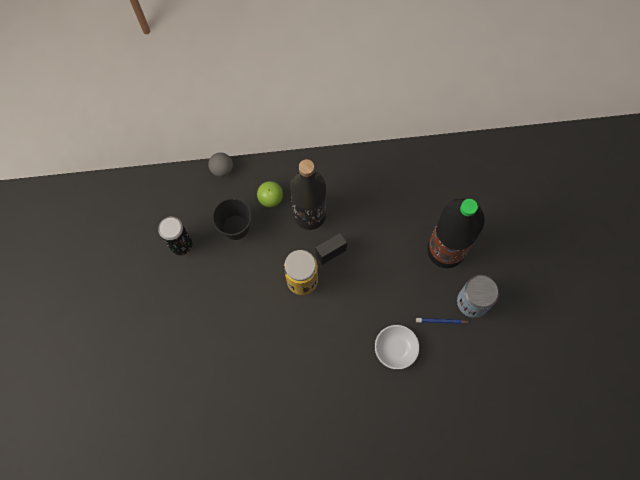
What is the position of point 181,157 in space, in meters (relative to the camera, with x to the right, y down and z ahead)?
(-0.491, -0.292, 2.785)

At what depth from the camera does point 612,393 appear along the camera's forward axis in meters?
1.72

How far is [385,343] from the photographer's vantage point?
5.729 feet

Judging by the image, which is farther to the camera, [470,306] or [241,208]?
[241,208]

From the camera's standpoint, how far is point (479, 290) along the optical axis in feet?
5.48

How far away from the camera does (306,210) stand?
1.69m

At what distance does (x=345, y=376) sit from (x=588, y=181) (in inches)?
28.95

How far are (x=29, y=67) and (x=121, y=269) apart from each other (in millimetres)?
1432

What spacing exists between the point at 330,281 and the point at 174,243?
1.183ft

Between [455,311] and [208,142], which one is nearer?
[455,311]

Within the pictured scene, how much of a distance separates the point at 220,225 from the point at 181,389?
377mm

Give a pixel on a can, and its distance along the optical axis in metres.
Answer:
(175, 235), 1.686 metres

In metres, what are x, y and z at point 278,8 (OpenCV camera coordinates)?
(-0.156, -0.869, 2.951)

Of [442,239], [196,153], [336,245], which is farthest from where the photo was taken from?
[196,153]

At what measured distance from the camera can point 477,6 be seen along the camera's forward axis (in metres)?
2.94

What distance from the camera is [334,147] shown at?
188.5 cm

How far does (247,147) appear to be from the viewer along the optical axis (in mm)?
2793

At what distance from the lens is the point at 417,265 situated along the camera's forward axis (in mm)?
1800
